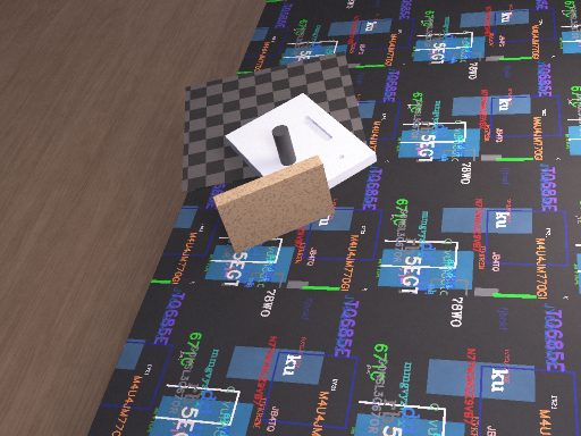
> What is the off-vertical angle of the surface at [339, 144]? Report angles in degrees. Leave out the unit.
90
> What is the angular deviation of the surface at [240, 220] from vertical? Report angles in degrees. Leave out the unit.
0
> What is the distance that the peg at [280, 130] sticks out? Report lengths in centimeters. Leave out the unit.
6
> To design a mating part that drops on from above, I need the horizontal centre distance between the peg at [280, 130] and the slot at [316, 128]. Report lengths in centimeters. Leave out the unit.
8
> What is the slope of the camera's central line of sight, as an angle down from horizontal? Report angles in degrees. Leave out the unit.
45
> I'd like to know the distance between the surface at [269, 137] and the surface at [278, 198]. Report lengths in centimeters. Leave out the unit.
21
